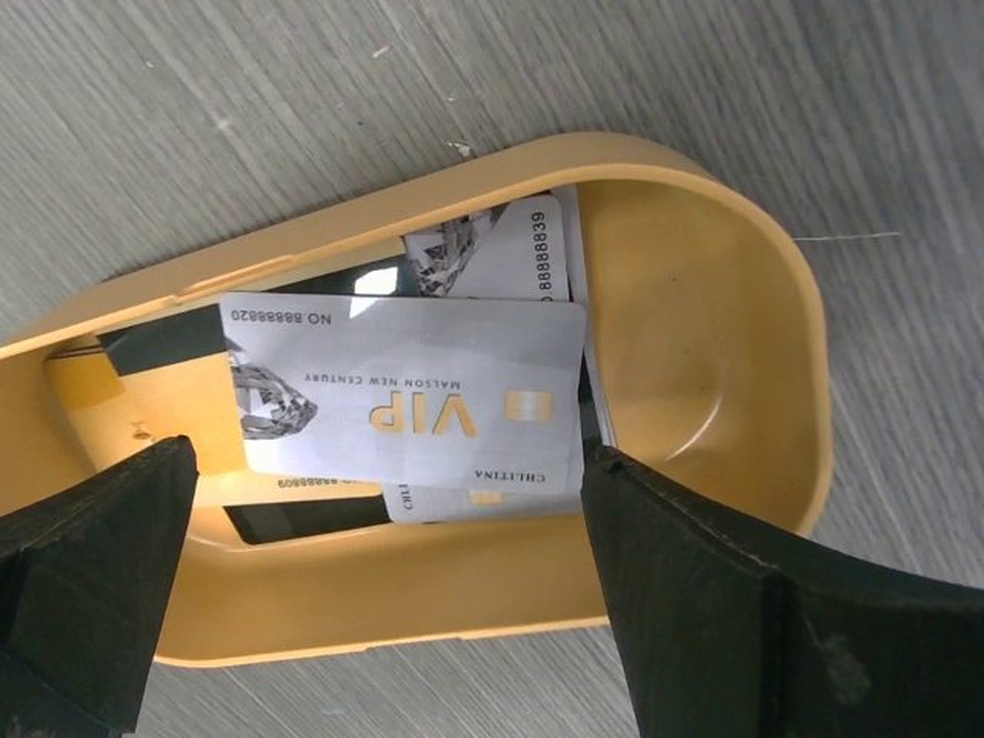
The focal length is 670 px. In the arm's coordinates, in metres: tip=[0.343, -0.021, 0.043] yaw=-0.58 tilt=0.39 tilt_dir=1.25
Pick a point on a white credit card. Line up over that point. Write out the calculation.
White credit card: pixel (403, 391)
Where the gripper would land: (393, 412)
Error right in the picture: about 0.002 m
Error up in the picture: about 0.006 m
Picture right, in the arm's axes = (cos(yaw), sin(yaw)) = (cos(-0.58), sin(-0.58)) = (0.836, -0.548)
Picture up, in the arm's axes = (-sin(yaw), cos(yaw)) = (0.548, 0.836)
Move = error right * picture right + error up * picture up = 0.002 * (0.836, -0.548) + 0.006 * (0.548, 0.836) = (0.005, 0.004) m
New position = tip + move = (0.343, -0.021) + (0.005, 0.004) = (0.348, -0.017) m
Length of the move = sqrt(0.005^2 + 0.004^2) = 0.006 m
Already lined up (within 0.02 m)? 0.006 < 0.02, so yes
